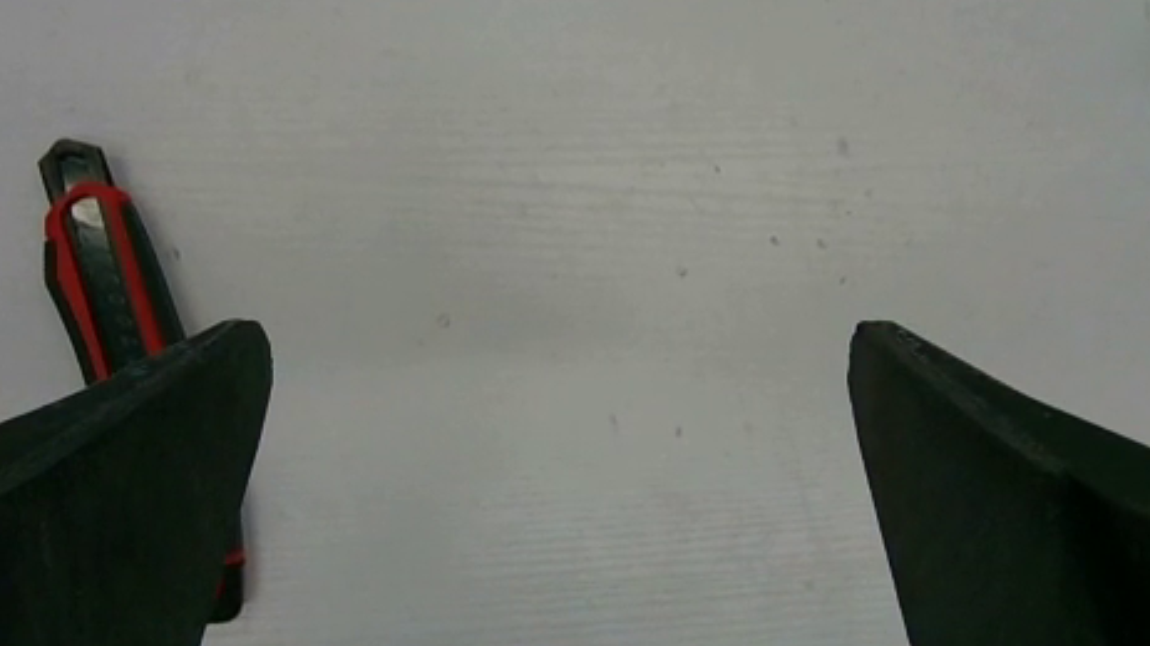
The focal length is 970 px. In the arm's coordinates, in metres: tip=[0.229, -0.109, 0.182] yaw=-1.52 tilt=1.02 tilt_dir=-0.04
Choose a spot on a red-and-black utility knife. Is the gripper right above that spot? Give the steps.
Red-and-black utility knife: pixel (100, 264)
Where the gripper would land: (500, 354)
Offset right in the image ≈ -0.125 m
Offset up in the image ≈ 0.027 m
Image right, in the arm's axes = (cos(yaw), sin(yaw)) = (cos(-1.52), sin(-1.52)) = (0.051, -0.999)
Image up, in the arm's axes = (-sin(yaw), cos(yaw)) = (0.999, 0.051)
Move = offset right · image right + offset up · image up = -0.125 · (0.051, -0.999) + 0.027 · (0.999, 0.051) = (0.021, 0.126) m
Target = tip + move = (0.229, -0.109) + (0.021, 0.126) = (0.250, 0.017) m
Distance to move = √(0.021² + 0.126²) = 0.128 m
Lined up (within 0.02 m)? 0.128 ≥ 0.02, so no
